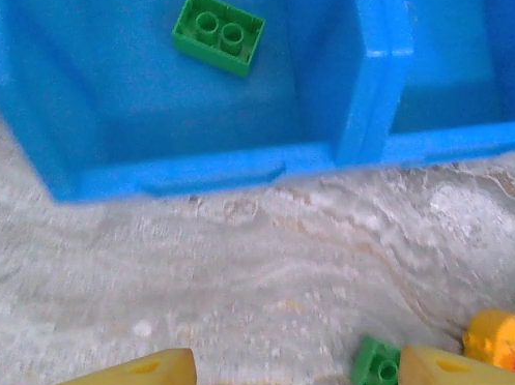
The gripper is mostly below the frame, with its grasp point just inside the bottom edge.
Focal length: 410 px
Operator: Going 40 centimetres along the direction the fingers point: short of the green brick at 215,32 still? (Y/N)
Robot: N.
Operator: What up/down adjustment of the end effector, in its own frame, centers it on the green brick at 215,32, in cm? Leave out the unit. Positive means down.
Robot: -6.7
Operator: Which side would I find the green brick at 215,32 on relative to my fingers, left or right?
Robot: left
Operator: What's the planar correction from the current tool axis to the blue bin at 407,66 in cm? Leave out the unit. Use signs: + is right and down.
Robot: (4.7, -5.5)
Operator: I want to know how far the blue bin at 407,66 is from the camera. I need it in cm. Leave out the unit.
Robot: 17.2
